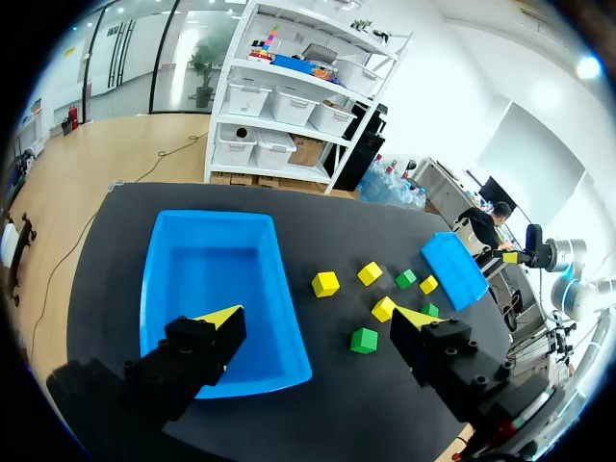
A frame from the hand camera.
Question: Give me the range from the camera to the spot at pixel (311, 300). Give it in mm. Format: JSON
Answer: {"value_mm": 309}

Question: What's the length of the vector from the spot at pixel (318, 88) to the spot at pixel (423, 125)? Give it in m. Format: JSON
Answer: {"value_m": 1.610}

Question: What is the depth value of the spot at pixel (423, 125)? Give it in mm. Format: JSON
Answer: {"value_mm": 2179}

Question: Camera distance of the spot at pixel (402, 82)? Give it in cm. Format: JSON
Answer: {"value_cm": 167.7}

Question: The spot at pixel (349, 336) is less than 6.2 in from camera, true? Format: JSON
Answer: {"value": false}

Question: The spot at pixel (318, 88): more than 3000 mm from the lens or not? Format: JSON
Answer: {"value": false}

